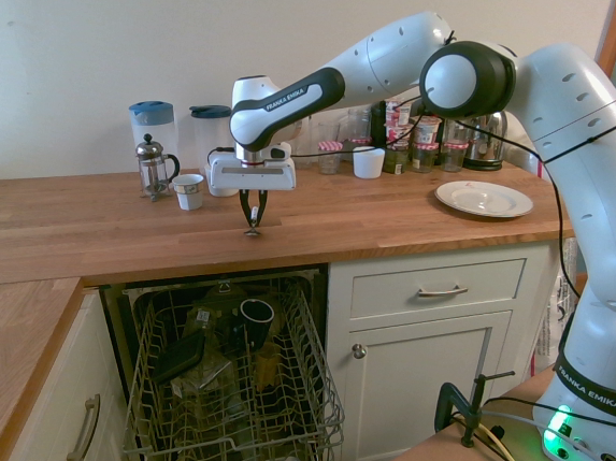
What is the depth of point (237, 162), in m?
0.98
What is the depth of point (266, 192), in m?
1.02
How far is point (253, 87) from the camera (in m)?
0.89
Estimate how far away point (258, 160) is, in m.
0.97
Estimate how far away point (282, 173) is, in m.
0.99
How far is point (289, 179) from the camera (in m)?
0.99
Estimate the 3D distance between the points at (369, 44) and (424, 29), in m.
0.09
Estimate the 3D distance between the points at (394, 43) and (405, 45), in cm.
2.0
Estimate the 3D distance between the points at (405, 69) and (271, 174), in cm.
41.8
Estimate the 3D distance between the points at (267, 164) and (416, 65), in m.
0.42
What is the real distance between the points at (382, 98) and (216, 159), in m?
0.42
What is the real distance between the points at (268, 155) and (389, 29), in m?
0.38
